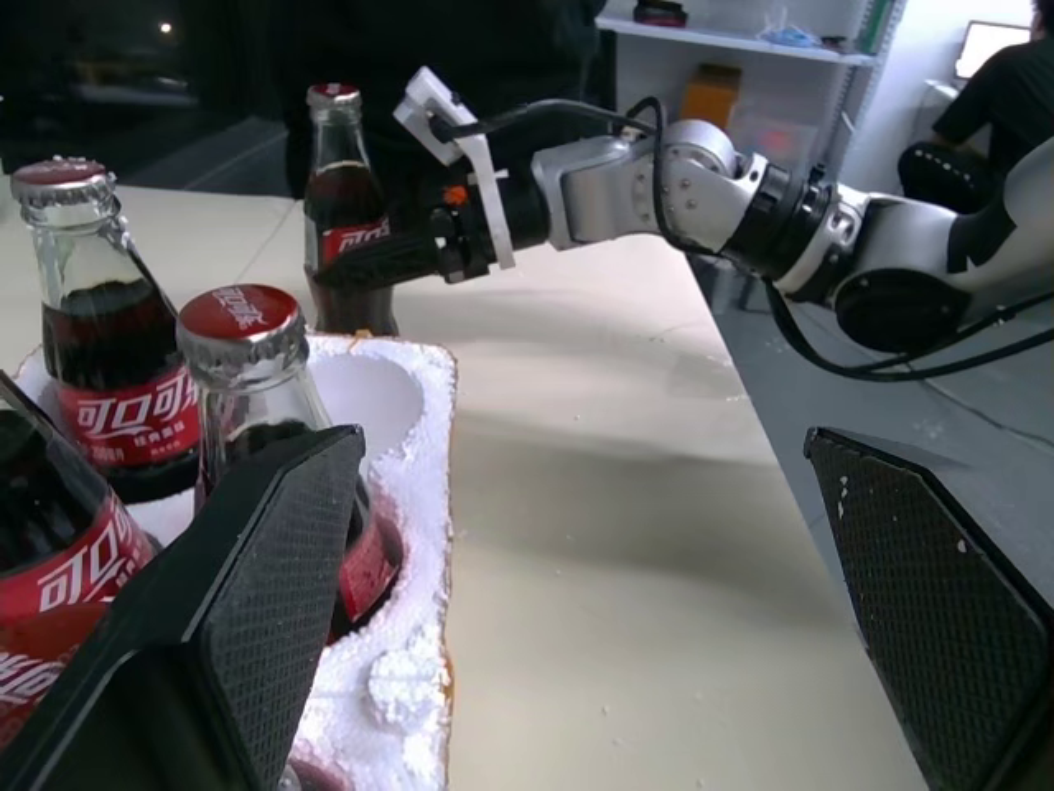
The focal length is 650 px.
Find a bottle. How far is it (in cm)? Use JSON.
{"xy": [111, 355], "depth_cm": 22.6}
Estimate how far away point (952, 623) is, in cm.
6.8
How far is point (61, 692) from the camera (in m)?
0.053
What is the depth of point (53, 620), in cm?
17.5
